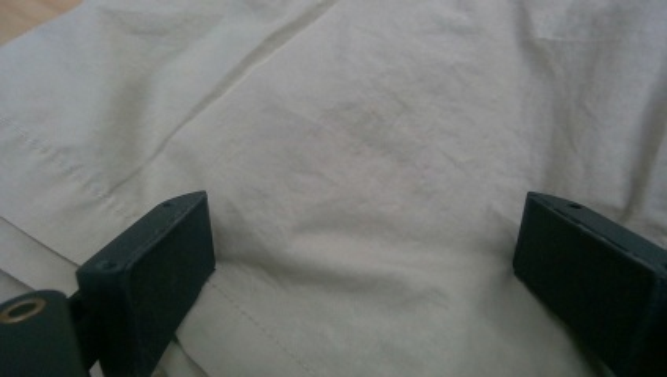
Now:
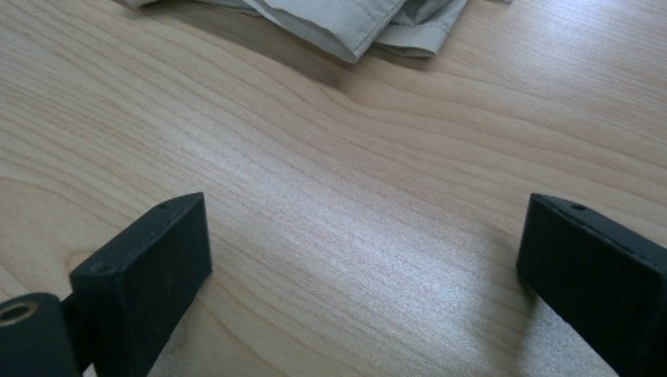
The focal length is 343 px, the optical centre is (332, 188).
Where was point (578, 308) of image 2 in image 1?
on the gripper
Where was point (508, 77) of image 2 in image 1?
out of view
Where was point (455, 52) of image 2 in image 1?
out of view
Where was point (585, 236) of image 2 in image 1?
on the gripper
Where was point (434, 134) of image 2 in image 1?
out of view
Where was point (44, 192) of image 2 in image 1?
out of view
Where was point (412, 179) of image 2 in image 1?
out of view
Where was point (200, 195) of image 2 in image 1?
on the gripper
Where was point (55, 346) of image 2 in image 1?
on the gripper
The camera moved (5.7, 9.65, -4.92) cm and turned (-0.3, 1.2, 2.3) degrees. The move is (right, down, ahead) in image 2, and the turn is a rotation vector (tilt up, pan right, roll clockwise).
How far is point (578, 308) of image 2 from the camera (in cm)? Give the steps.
Match in image 1: it moves with the camera, so can't triangulate
Estimated depth ≈ 6.9 cm
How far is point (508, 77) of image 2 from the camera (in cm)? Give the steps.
Match in image 1: out of view, so can't triangulate
Estimated depth ≈ 13.2 cm
